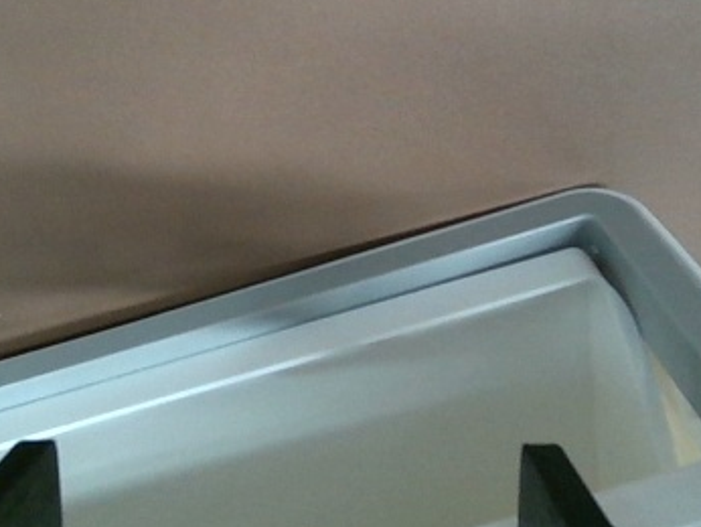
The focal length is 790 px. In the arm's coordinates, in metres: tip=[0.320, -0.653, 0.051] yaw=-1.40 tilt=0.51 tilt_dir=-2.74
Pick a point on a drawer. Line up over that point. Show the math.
Drawer: pixel (353, 384)
Spot straight below the gripper: (291, 486)
Error right in the picture: about 0.018 m
Error up in the picture: about -0.011 m, ignoring height (the point only appears above the landing spot because of the viewpoint)
Picture right, in the arm's axes = (cos(yaw), sin(yaw)) = (cos(-1.40), sin(-1.40)) = (0.170, -0.985)
Picture up, in the arm's axes = (-sin(yaw), cos(yaw)) = (0.985, 0.170)
Move = error right * picture right + error up * picture up = 0.018 * (0.170, -0.985) + (-0.011) * (0.985, 0.170) = (-0.008, -0.020) m
Target = tip + move = (0.320, -0.653) + (-0.008, -0.020) = (0.312, -0.673) m
Distance to move = sqrt((-0.008)^2 + (-0.020)^2) = 0.022 m
Lined up before the move (within 0.02 m)? 0.022 >= 0.02, so no
